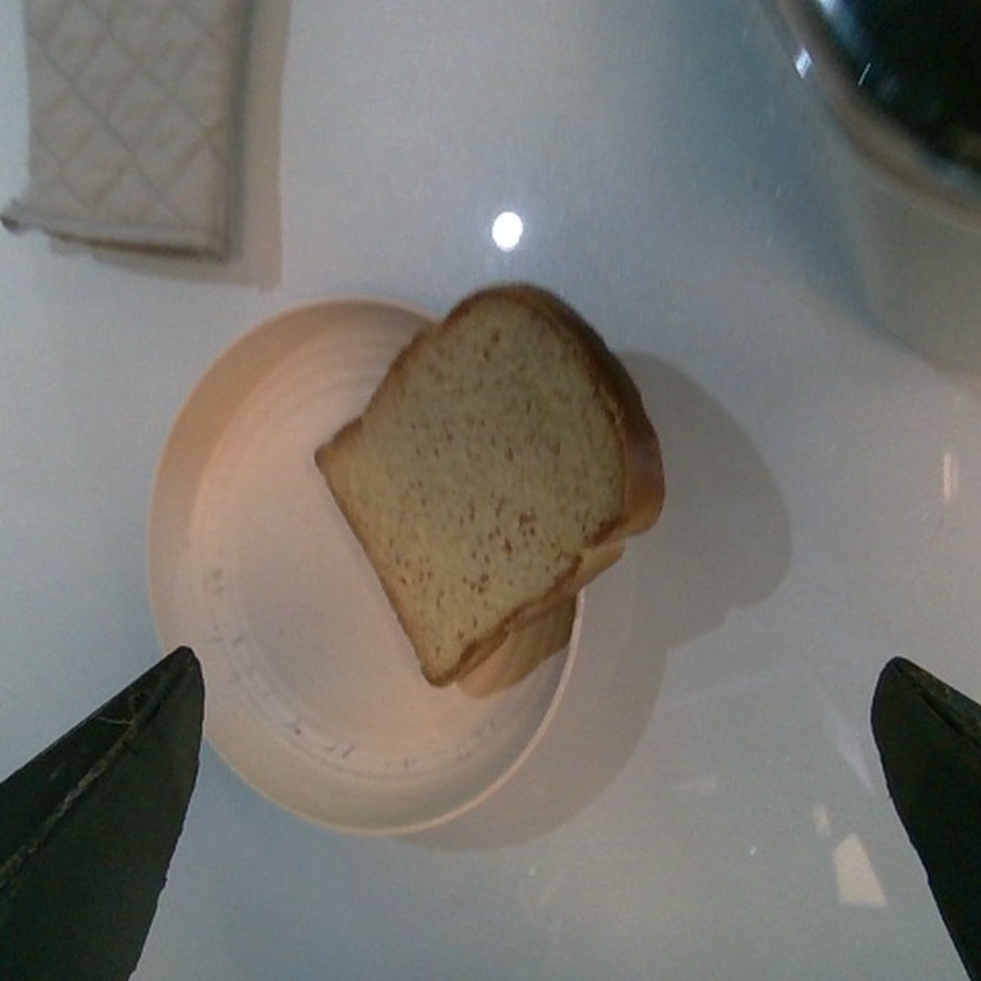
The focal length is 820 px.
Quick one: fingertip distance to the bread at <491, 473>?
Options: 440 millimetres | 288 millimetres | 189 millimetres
189 millimetres
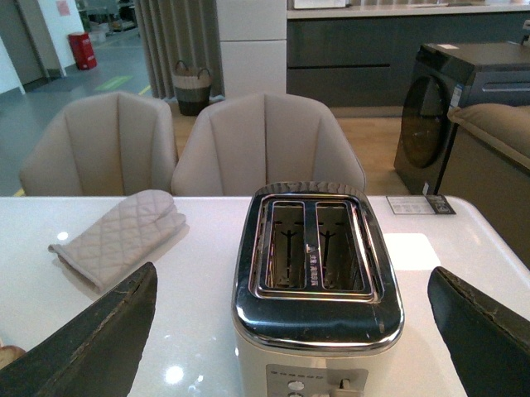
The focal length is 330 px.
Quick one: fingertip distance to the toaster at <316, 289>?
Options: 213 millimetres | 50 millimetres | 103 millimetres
213 millimetres
